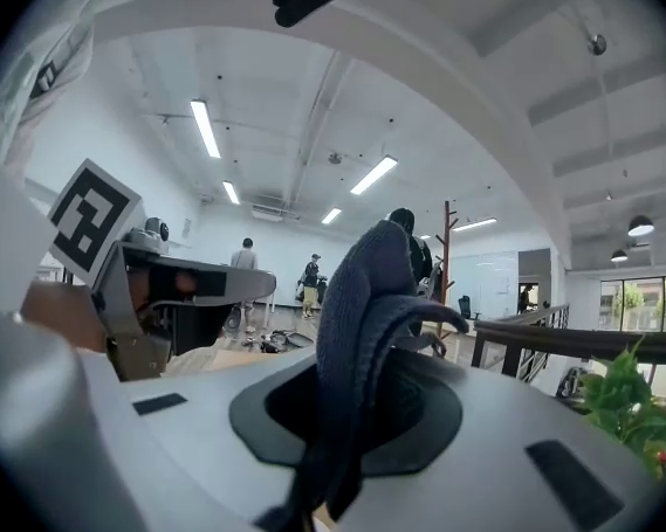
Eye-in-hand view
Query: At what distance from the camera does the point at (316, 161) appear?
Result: about 11.1 feet
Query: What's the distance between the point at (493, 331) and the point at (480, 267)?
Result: about 15.8 feet
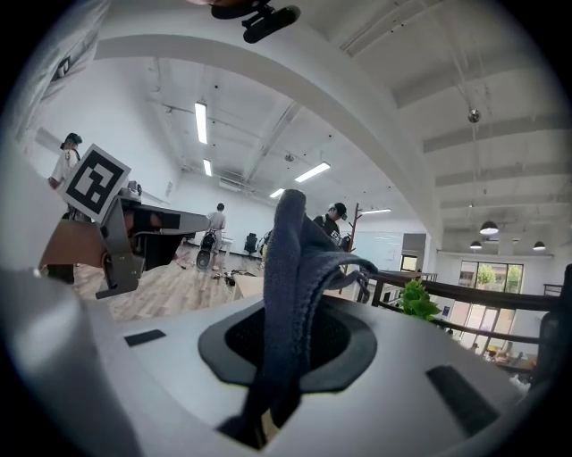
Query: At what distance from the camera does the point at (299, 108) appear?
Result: about 6.4 feet
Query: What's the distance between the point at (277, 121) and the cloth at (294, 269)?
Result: about 10.6 feet
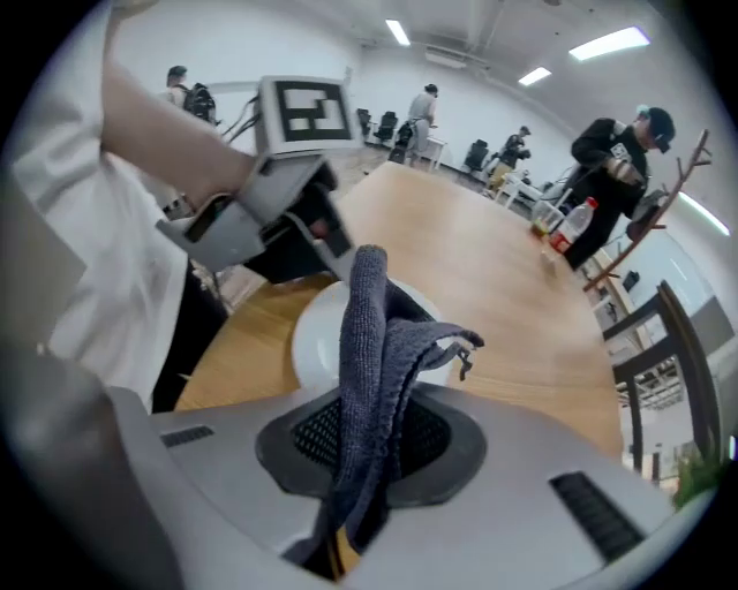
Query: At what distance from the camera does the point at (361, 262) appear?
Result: about 0.3 feet
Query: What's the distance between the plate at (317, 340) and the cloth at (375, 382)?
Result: about 0.3 feet
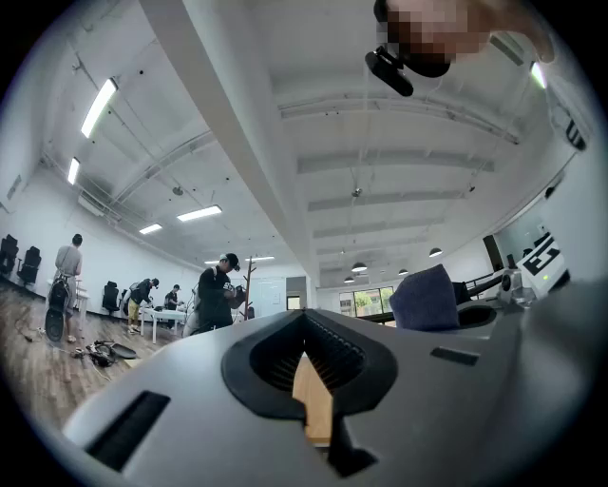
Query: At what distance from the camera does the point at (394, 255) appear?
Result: about 20.1 feet
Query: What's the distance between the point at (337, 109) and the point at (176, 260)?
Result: about 23.2 feet
